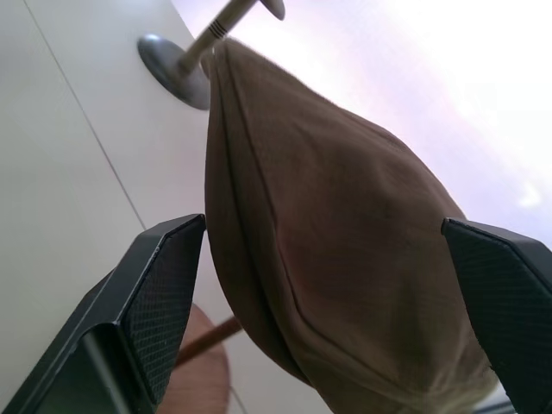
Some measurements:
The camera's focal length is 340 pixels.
1. How far into the scene is the cap at pixel 335,251, counting from the camera? Roughly is fine.
11 cm
2. What's the distance to point 300,337 from the camera position? Roughly is fine.
9 cm
3. For this photo, is point 226,374 or point 158,342 closer to the camera?
point 158,342
